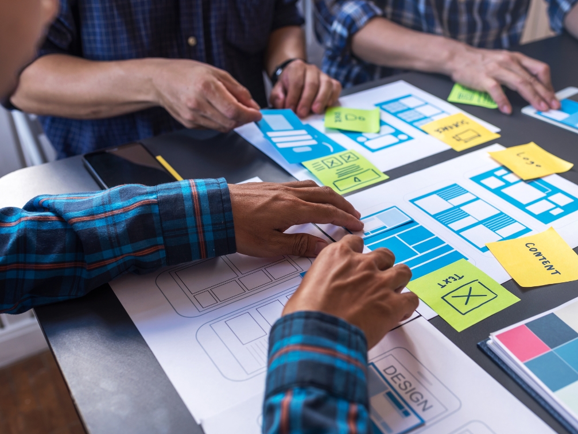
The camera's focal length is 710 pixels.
### Quick one: depth of the smartphone seen at (x=126, y=166)?
1. 729 mm 2. 1174 mm 3. 453 mm
1. 729 mm

### What's the camera's distance to the yellow sticky note seen at (x=539, y=260)?
1. 1069 mm 2. 616 mm 3. 1855 mm
2. 616 mm

### Quick one: the white paper sheet seen at (x=483, y=206) or the shirt cuff seen at (x=317, y=356), which is farther out from the camera?
1. the white paper sheet 2. the shirt cuff
1. the white paper sheet

